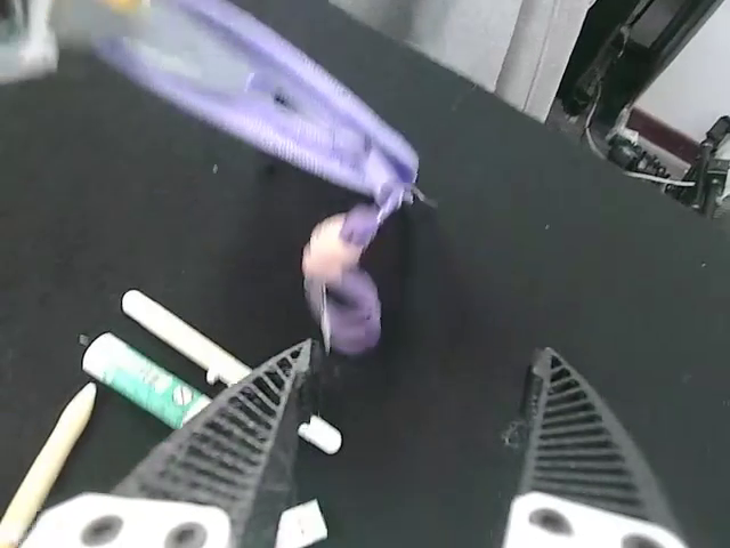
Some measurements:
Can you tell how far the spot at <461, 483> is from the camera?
27.7cm
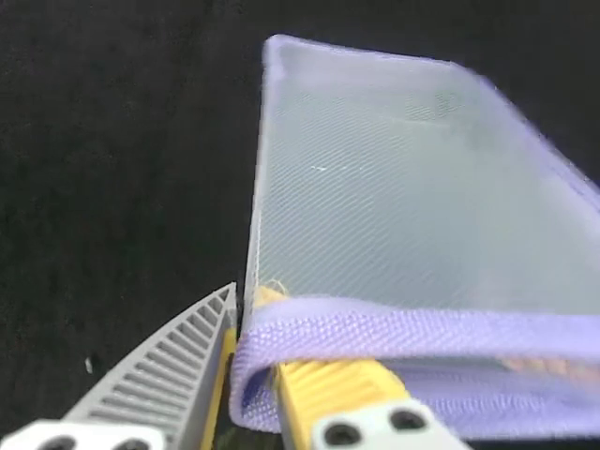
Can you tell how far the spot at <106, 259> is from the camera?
23.2cm
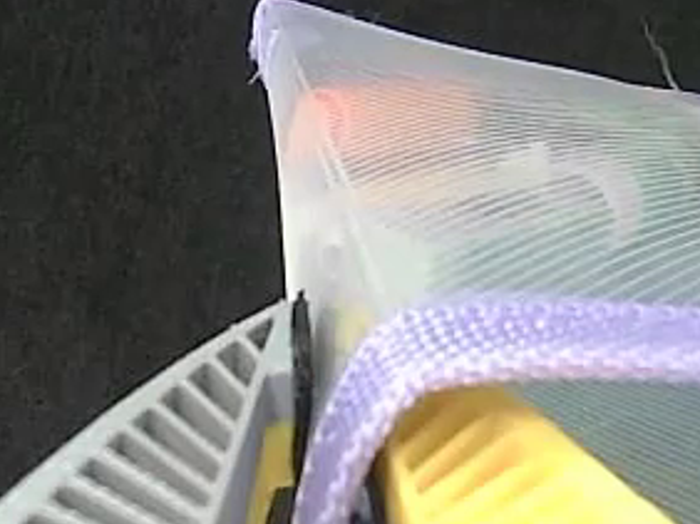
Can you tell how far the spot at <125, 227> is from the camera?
26.7cm
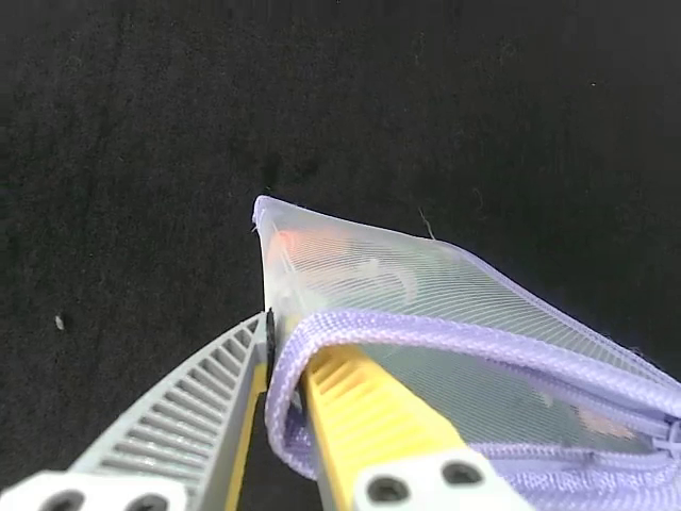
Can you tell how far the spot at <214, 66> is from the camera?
27.1cm
